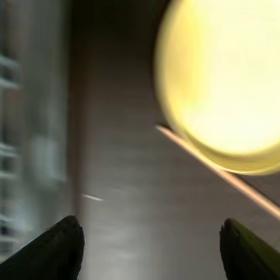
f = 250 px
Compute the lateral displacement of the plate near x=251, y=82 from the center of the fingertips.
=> Something like 9.6 cm right.
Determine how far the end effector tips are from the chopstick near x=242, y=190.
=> Something like 18.8 cm.
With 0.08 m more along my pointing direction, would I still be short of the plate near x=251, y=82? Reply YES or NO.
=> YES
